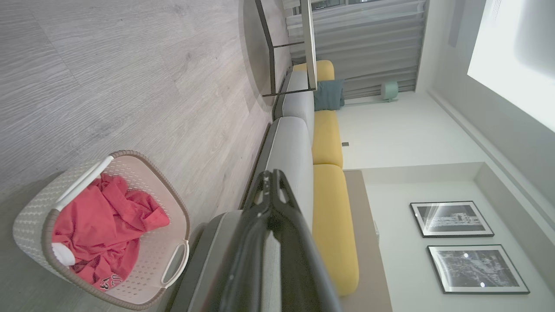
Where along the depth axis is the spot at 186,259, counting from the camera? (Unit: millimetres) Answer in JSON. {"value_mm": 497}
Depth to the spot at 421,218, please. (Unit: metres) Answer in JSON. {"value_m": 2.385}
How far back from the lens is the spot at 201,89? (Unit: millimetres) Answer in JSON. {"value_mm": 931}
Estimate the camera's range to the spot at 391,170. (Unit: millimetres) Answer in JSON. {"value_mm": 2680}
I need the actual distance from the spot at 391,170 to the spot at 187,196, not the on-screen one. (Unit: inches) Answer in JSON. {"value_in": 103.4}
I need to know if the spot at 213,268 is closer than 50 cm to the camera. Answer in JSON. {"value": false}
